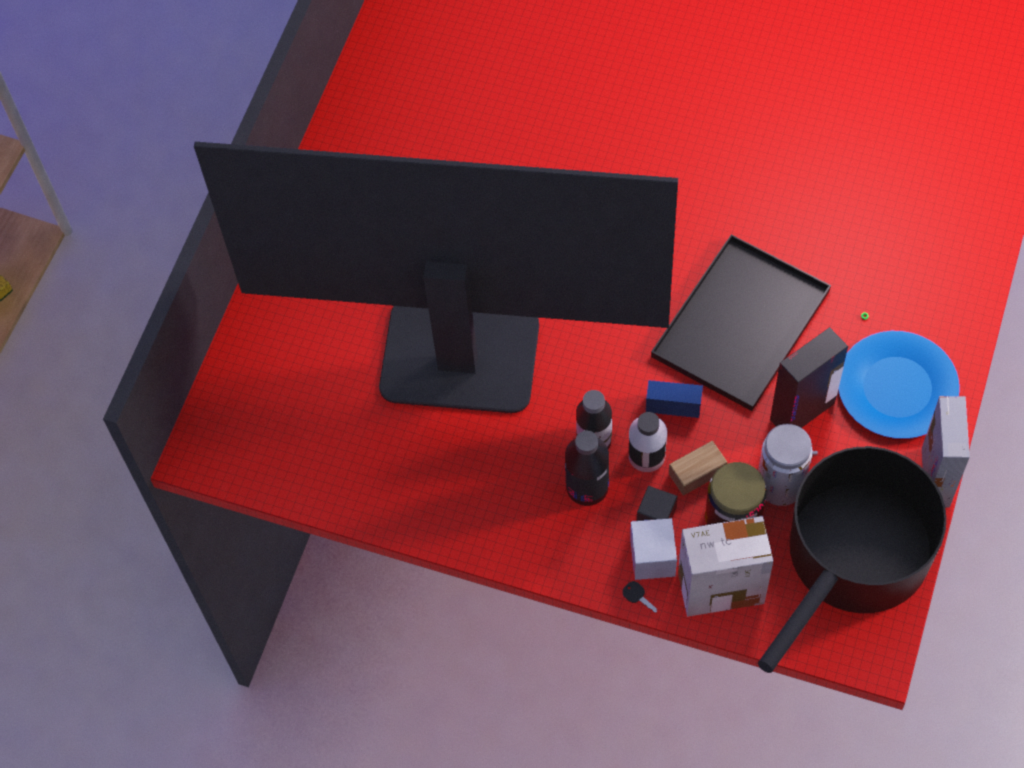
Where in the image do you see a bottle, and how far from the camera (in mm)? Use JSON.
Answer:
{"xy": [647, 442], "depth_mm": 2732}

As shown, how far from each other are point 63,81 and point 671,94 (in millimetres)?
1700

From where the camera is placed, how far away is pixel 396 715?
3.607m

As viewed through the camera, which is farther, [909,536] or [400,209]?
[909,536]

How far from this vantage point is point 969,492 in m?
3.759

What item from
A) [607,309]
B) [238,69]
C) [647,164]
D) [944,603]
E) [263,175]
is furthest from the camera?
[238,69]

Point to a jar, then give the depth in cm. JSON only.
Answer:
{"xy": [785, 463], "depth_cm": 265.5}

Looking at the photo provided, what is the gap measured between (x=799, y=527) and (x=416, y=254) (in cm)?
65.2

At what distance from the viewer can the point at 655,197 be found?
2447mm

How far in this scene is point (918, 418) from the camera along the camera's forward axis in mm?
2817

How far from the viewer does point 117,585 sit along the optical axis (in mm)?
3742

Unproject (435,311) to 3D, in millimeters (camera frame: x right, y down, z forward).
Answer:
(-105, -99, 2720)

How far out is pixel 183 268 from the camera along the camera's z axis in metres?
2.748

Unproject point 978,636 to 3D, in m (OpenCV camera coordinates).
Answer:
(0.851, 0.460, 3.631)

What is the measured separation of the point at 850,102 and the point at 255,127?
0.918m

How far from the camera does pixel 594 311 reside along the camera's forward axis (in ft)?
8.935

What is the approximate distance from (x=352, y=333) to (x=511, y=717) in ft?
3.222

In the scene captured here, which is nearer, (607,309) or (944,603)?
(607,309)

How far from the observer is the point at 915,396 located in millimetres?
2838
